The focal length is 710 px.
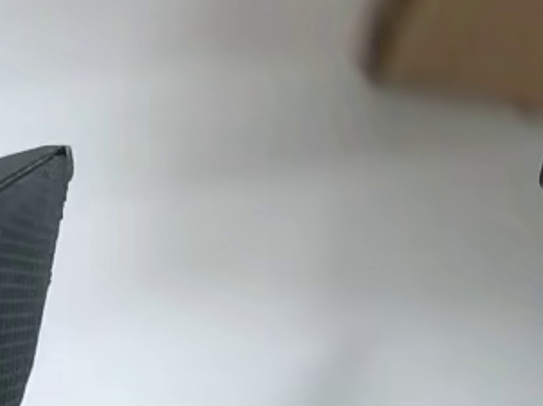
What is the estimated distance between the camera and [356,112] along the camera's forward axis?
150 mm

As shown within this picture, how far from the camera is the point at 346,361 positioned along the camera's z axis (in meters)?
0.13

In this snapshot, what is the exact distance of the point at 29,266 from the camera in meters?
0.09

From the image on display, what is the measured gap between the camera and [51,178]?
0.10m

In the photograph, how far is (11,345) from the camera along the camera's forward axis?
81mm
